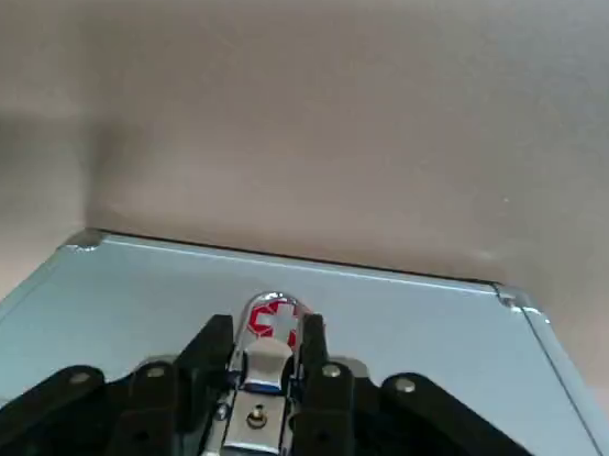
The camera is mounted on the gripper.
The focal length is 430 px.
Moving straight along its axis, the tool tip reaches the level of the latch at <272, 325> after 1.6 cm.
